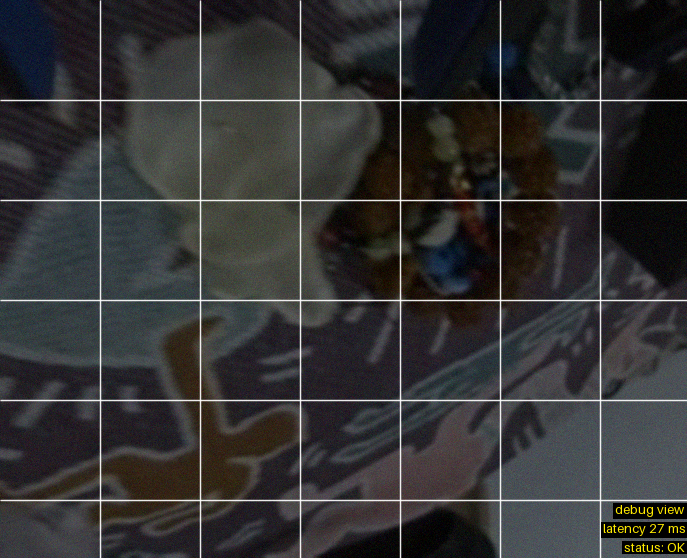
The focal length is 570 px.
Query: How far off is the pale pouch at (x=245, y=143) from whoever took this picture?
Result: About 15.4 cm.
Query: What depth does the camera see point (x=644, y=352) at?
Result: Around 55.9 cm.
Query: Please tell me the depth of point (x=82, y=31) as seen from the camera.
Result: It's roughly 11.8 cm from the lens.
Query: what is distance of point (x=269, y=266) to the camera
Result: Around 17.8 cm.
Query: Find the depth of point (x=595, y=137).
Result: It's roughly 26.7 cm from the lens.
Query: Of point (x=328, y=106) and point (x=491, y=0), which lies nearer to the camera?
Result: Point (x=491, y=0) is nearer.
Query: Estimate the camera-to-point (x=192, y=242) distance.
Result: Approximately 17.0 cm.
